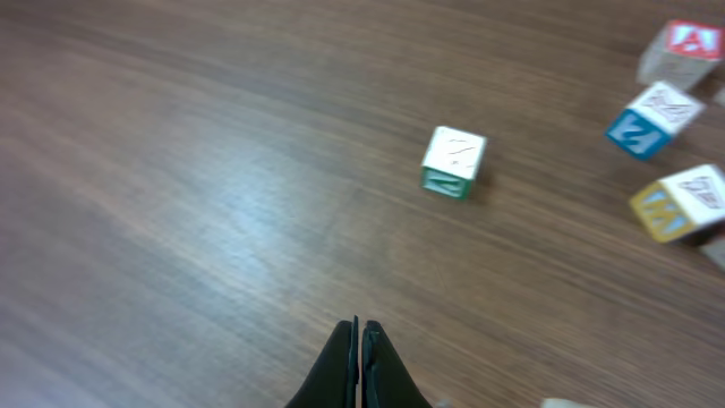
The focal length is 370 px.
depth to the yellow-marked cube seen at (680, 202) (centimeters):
19.5
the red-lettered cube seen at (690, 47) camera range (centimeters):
23.8
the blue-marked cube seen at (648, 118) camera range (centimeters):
21.9
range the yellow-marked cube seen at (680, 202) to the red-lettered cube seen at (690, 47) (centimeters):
11.9
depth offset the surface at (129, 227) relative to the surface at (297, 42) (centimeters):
-5.9
